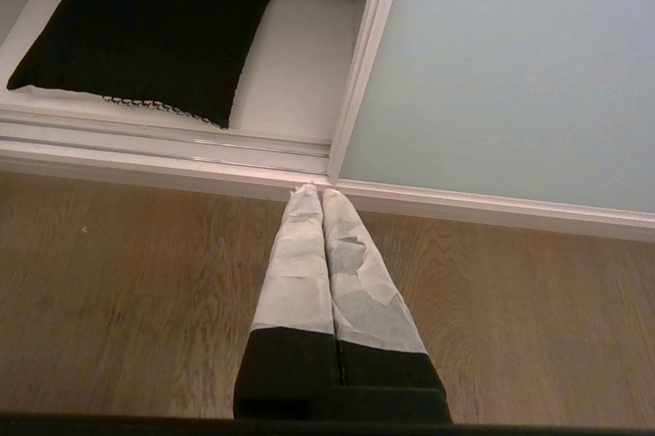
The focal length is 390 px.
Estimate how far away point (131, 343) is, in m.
0.664
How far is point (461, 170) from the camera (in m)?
0.688
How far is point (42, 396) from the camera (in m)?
0.622
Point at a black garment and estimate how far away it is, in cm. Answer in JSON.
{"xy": [151, 53], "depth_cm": 73.6}
